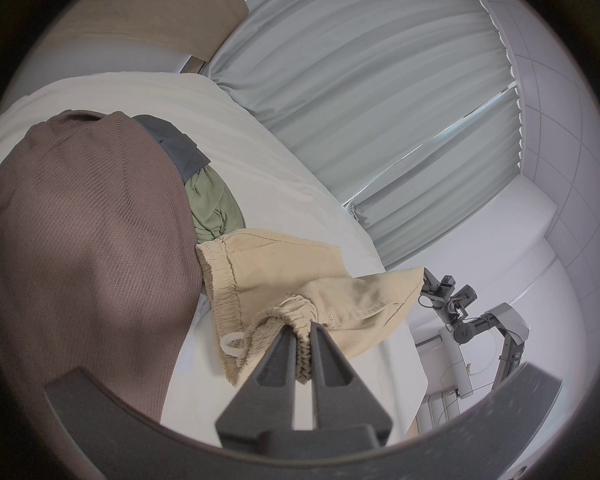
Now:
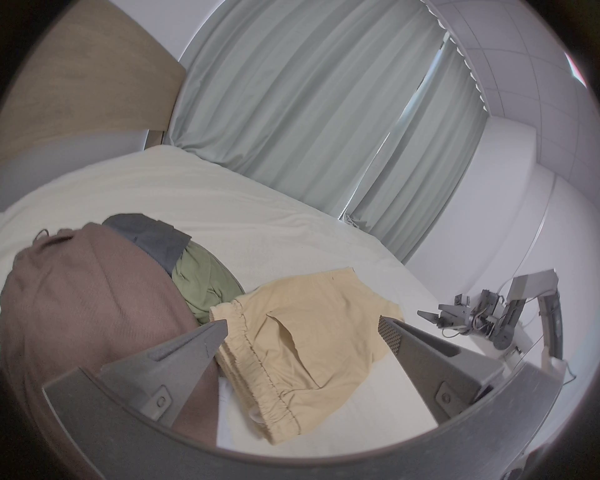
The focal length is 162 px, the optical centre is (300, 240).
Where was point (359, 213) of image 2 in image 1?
[364, 207]
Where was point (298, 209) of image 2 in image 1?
[309, 180]
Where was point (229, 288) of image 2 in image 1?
[234, 217]
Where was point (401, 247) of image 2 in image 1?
[389, 254]
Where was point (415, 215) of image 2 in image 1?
[414, 230]
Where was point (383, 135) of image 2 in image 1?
[415, 144]
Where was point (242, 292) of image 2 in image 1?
[243, 226]
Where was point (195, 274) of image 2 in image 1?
[207, 192]
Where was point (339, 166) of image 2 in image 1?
[362, 156]
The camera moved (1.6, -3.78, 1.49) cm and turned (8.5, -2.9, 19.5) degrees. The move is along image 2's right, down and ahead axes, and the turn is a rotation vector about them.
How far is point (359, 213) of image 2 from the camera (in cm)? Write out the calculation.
Match in image 1: (364, 207)
Lens distortion: small
With the camera's turn undone = (364, 207) rotated by (-8.5, 2.9, -19.5) degrees = (361, 210)
Parallax in y = 210 − 213 = -3 px, too small to triangulate
Estimated depth ≈ 142.2 cm
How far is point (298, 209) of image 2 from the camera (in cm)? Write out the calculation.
Match in image 1: (309, 180)
Lens distortion: small
With the camera's turn undone = (309, 180) rotated by (-8.5, 2.9, -19.5) degrees = (301, 205)
Parallax in y = 205 − 209 = -4 px, too small to triangulate
Estimated depth ≈ 93.1 cm
